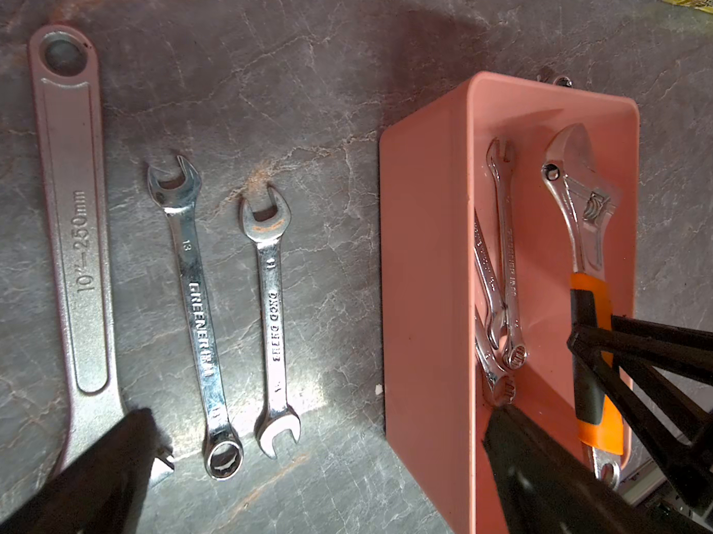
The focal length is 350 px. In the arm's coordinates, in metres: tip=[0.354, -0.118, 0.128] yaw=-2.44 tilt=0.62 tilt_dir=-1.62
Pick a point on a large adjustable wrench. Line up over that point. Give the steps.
Large adjustable wrench: at (72, 219)
Where the gripper would land: (232, 315)
Error right in the picture ~ -0.074 m
Error up in the picture ~ 0.052 m
Picture right, in the arm's axes = (cos(yaw), sin(yaw)) = (cos(-2.44), sin(-2.44)) = (-0.764, -0.645)
Picture up, in the arm's axes = (-sin(yaw), cos(yaw)) = (0.645, -0.764)
Move = error right * picture right + error up * picture up = -0.074 * (-0.764, -0.645) + 0.052 * (0.645, -0.764) = (0.090, 0.008) m
Target = tip + move = (0.354, -0.118) + (0.090, 0.008) = (0.444, -0.110) m
Length of the move = sqrt(0.090**2 + 0.008**2) = 0.090 m
Lined up before moving (within 0.02 m)? 0.090 >= 0.02, so no
